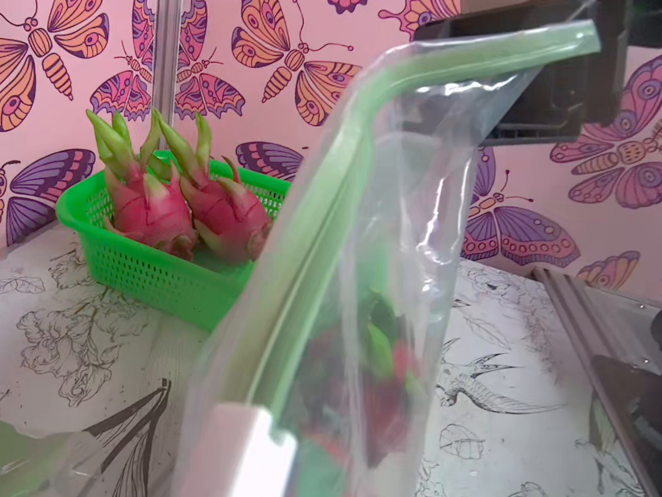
Estimate depth: pixel (275, 40).
roughly 68.1 centimeters
i need the depth for pixel (128, 336)
roughly 40.1 centimeters
Depth to pixel (657, 267), please.
roughly 77.3 centimeters
which is deeper pixel (615, 97) or pixel (226, 126)
pixel (226, 126)
I need the actual distance from pixel (146, 83) to pixel (206, 297), not the on-screen one.
roughly 50.9 centimeters
Where along the depth axis is pixel (146, 83), counting from the camera?
roughly 69.6 centimeters
